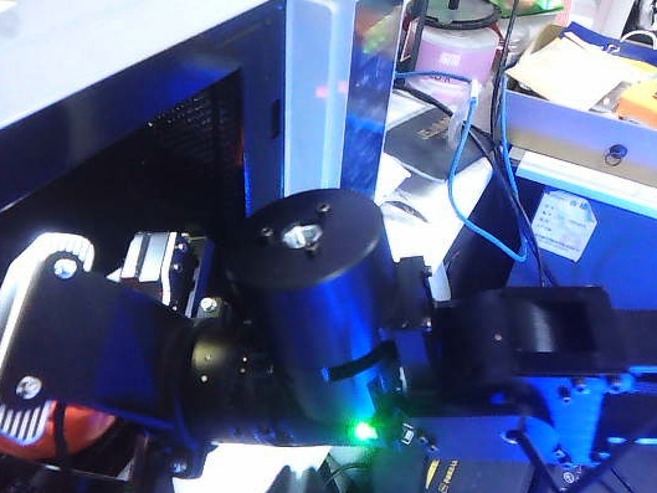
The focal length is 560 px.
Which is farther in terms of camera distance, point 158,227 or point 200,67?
point 158,227

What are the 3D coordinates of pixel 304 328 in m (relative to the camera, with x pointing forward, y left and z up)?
(0.190, 0.008, -0.028)

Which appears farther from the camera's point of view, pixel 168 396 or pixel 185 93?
pixel 168 396

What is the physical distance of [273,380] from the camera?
0.775 feet

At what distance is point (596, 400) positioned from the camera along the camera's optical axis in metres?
0.196

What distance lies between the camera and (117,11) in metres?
0.222

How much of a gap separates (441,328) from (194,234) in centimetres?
16.5

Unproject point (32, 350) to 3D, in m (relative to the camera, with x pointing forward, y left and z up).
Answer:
(0.195, 0.099, -0.035)

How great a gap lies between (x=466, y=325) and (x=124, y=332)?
14.0 cm

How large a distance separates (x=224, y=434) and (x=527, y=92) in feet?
1.944

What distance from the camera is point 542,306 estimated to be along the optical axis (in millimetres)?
225

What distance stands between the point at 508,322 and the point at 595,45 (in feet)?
2.352

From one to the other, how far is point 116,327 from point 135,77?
3.96 inches

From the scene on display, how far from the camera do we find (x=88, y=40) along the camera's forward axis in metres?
0.200

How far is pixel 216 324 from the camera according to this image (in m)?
0.266

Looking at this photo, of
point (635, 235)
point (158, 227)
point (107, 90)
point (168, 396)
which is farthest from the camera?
point (635, 235)

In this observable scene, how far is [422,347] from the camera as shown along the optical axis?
7.99 inches

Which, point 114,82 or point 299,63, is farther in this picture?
point 299,63

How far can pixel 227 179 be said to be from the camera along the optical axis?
29.2 cm

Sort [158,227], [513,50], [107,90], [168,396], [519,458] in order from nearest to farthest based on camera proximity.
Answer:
[107,90] → [519,458] → [168,396] → [158,227] → [513,50]

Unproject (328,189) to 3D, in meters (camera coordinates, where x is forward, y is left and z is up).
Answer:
(0.218, 0.000, 0.022)

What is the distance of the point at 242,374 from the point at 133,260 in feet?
0.298

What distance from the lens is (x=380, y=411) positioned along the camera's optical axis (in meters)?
0.223
